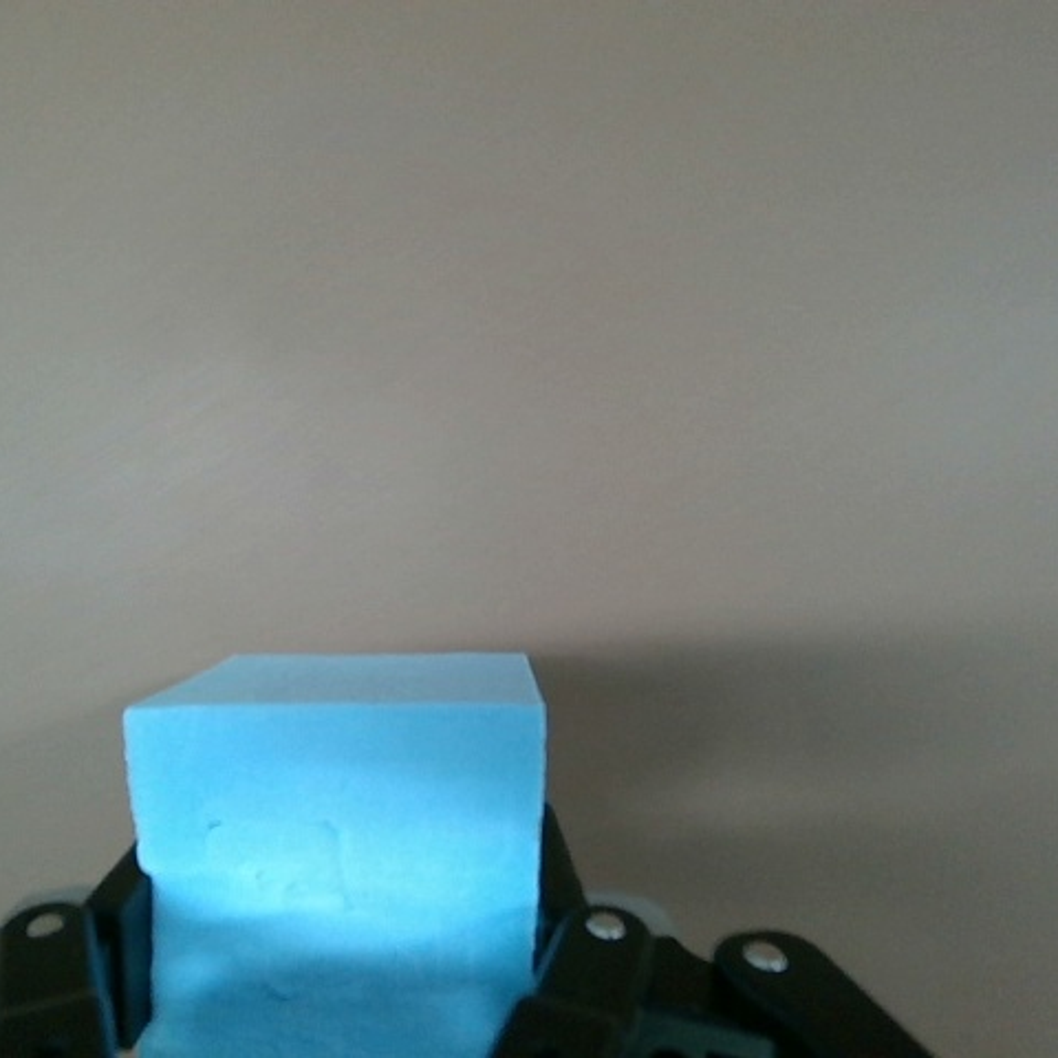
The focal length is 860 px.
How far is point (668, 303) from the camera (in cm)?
21.4
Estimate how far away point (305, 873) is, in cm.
12.4
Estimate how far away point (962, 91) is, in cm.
21.6
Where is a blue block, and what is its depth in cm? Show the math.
Location: (338, 810)
Opposite edges: (139, 856), (538, 856)
Apparent size = 538 - 139 = 399 px
True size ≈ 6.0 cm
Distance = focal length * true size / apparent size = 860 * 6.0 / 399 = 12.9 cm
